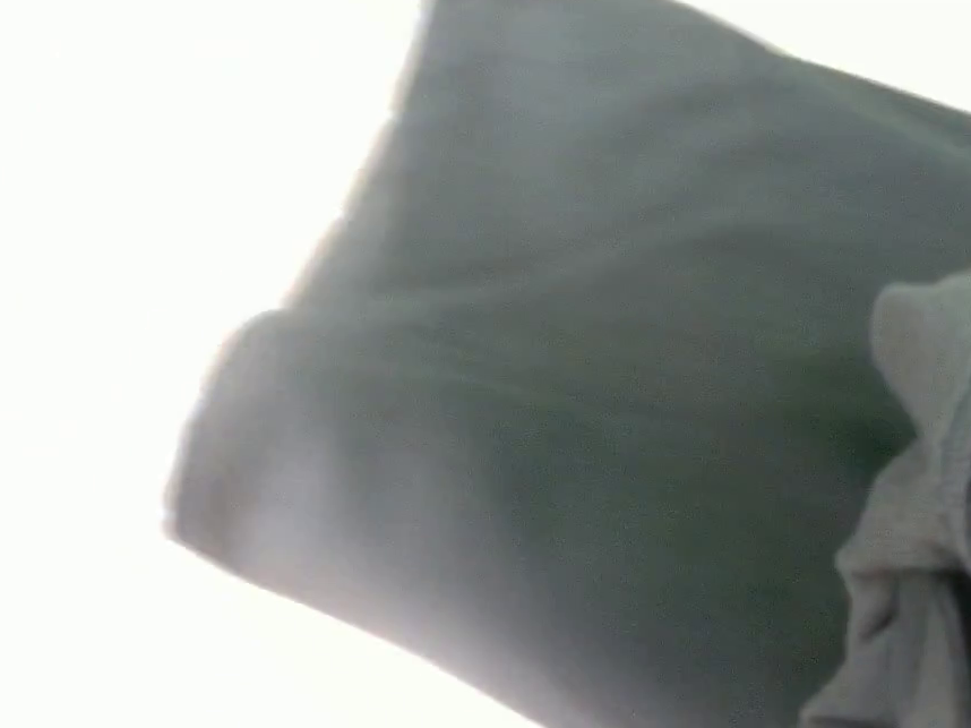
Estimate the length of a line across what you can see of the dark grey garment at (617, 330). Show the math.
Real span ≈ 21.5 cm
Edges: (451, 671), (758, 44)
Span in pixels = √((758 - 451)² + (671 - 44)²) = 698 px
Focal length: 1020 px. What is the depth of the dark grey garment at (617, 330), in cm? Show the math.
Depth = focal length × real span / span in pixels = 1020 × 21.5 / 698 = 31.4 cm
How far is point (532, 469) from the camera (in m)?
0.302
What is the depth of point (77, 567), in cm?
34.1
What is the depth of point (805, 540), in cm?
28.8
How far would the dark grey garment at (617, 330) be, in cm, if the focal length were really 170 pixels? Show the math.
Depth = focal length × real span / span in pixels = 170 × 21.5 / 698 = 5.2 cm
